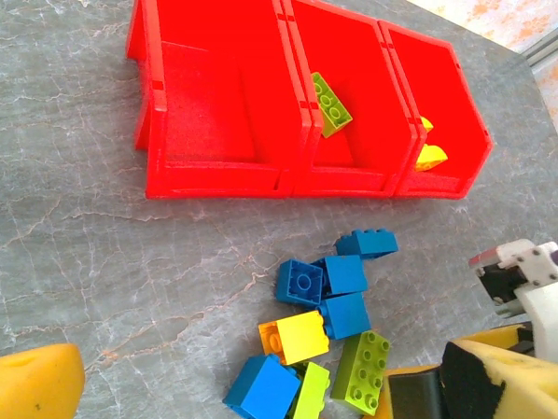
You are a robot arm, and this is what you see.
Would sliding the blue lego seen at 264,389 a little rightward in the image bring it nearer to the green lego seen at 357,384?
yes
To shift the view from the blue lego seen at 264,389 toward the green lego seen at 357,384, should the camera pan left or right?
right
